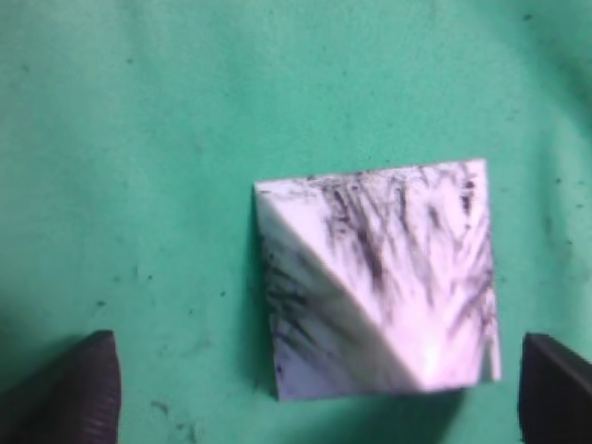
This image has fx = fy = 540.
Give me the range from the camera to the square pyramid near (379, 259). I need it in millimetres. 144
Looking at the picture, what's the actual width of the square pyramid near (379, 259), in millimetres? 62
